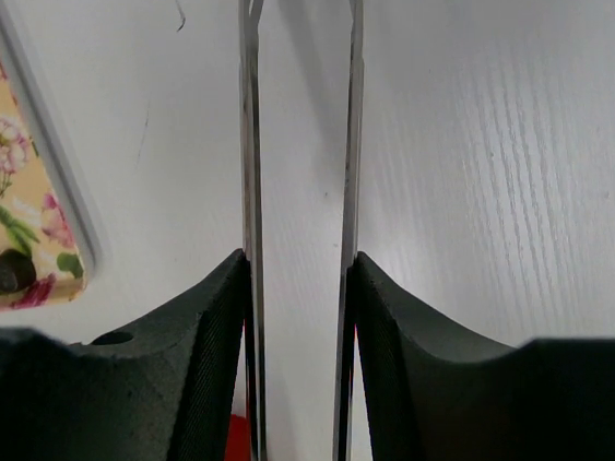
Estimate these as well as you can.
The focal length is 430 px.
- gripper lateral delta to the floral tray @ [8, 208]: 0.193 meters to the left
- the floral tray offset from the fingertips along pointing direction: 0.097 meters
